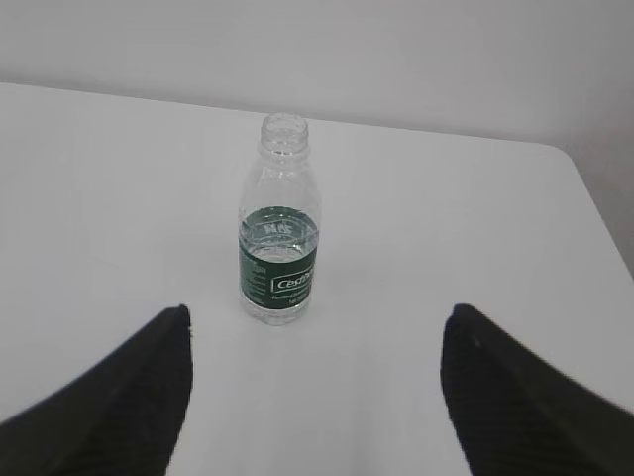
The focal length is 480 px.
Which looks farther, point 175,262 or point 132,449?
point 175,262

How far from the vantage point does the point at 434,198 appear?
0.529m

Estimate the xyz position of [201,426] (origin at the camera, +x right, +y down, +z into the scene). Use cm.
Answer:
(-8.0, 14.0, 33.3)

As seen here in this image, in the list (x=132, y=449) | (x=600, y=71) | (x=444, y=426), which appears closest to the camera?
(x=132, y=449)

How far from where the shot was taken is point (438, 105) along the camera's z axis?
623 mm

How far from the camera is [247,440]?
0.329 metres

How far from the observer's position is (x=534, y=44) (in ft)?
1.829

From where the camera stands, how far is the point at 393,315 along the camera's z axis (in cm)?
41.3

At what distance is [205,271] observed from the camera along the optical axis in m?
0.429

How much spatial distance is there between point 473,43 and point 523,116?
125 mm

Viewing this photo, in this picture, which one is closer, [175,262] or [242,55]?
[175,262]

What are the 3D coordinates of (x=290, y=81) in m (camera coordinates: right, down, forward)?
(-0.036, -0.176, 0.618)

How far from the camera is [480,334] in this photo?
0.099m

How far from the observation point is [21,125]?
1.828ft

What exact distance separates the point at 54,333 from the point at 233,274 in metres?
0.143

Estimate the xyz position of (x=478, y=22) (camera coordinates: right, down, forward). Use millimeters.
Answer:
(178, -220, 546)

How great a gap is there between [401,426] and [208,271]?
0.204 m

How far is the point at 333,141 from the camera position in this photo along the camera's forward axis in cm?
59.1

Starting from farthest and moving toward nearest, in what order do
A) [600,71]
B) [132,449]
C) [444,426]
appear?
1. [600,71]
2. [444,426]
3. [132,449]

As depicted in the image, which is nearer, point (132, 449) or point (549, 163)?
point (132, 449)

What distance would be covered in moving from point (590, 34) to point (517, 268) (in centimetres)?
28.6

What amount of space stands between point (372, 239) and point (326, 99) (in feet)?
0.784

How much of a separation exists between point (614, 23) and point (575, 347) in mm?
360
